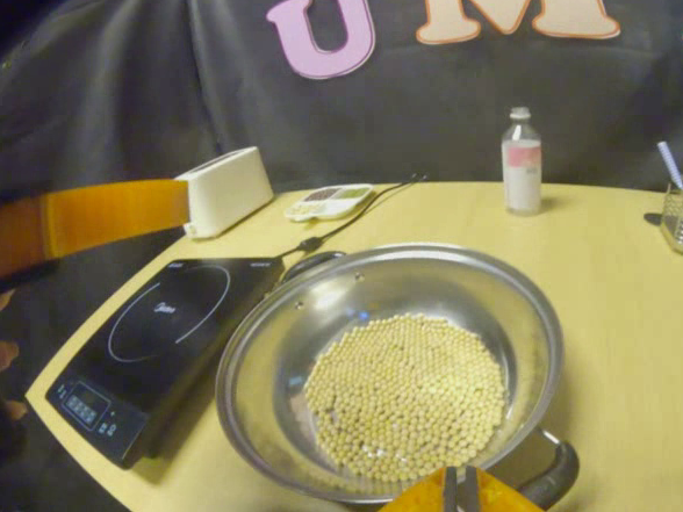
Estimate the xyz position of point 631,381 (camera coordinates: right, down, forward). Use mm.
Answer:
(236, 113, 221)

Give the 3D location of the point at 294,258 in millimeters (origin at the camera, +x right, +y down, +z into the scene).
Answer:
(-73, 2, 572)

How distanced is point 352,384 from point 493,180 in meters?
0.579

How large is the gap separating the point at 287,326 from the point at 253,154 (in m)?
0.570

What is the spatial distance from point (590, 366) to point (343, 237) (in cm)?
43.0

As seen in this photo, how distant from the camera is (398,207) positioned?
0.665m

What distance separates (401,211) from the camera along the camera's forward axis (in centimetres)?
64.3

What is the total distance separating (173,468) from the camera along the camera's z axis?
27.0 centimetres

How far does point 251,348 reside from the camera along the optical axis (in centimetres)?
30.4

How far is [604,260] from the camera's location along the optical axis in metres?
0.379

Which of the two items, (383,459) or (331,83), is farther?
(331,83)

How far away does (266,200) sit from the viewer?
0.853 m

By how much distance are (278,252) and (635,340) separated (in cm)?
51.7

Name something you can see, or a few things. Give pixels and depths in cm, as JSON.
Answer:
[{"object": "induction cooktop", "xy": [162, 339], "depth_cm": 37.8}, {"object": "steel pot", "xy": [382, 293], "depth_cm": 37.0}]

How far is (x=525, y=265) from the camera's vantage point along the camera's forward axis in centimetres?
41.4

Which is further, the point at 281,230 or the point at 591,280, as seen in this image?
the point at 281,230

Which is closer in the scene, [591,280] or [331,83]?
[591,280]

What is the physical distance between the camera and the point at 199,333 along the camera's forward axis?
1.212 feet
